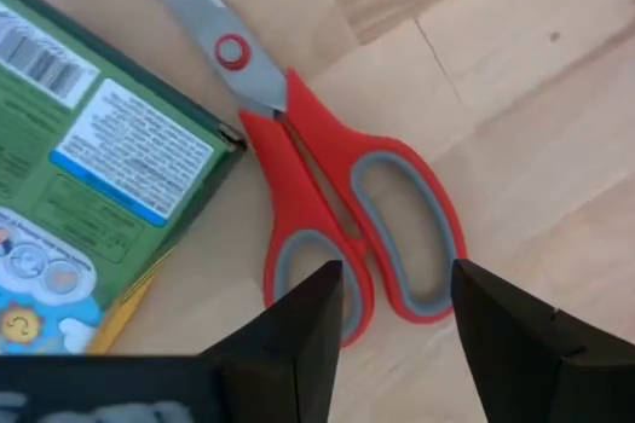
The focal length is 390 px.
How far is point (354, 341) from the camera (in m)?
0.147
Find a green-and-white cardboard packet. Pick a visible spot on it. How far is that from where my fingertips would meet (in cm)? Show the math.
Where the fingertips would meet: pixel (397, 275), depth ≈ 10.9 cm
Green-and-white cardboard packet: pixel (73, 169), depth ≈ 10.3 cm
Forward = object depth − fingertip depth = 10.3 − 10.9 = -0.6 cm
Right of the fingertips ≈ -8.6 cm
Down from the fingertips ≈ -2.9 cm
Distance = √(forward² + right² + down²) = √((-0.6)² + (-8.6)² + (-2.9)²) = 9.1 cm
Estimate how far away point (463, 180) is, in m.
0.145
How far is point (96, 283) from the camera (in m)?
0.107
